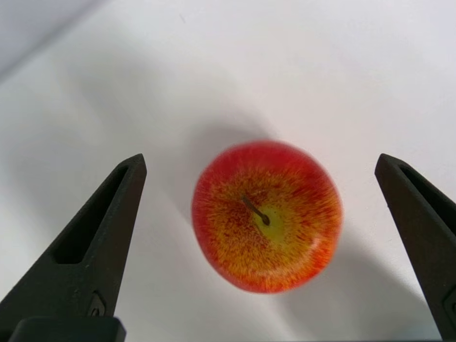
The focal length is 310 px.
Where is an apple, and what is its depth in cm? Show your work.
Pixel: (268, 206)
Endpoints: (220, 154), (312, 277)
Size in the image = √((312 − 220)² + (277 − 154)²) = 154 px
Real size ≈ 7.8 cm
Depth = focal length × real size / size in the image = 310 × 7.8 / 154 = 15.7 cm
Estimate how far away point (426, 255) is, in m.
0.09
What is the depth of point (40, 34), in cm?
25.1
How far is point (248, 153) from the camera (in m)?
0.16
